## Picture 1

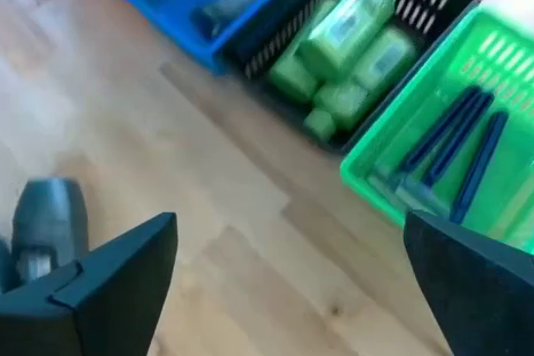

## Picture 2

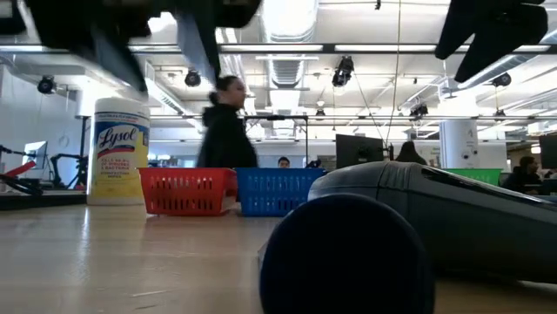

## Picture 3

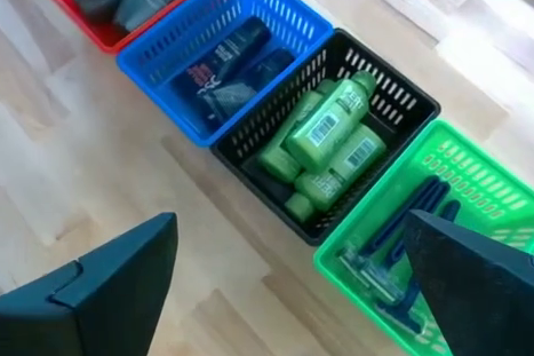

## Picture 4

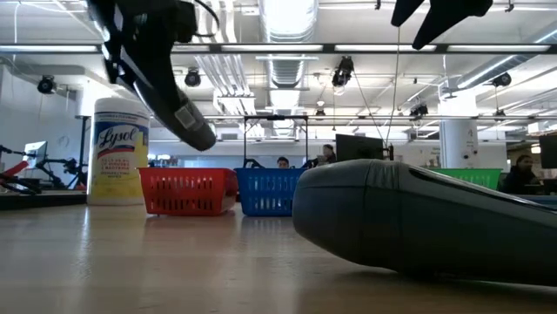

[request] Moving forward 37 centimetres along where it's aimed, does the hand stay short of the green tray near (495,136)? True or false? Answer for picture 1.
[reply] false
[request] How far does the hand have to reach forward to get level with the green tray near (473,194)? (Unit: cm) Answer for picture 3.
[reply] 18.9 centimetres
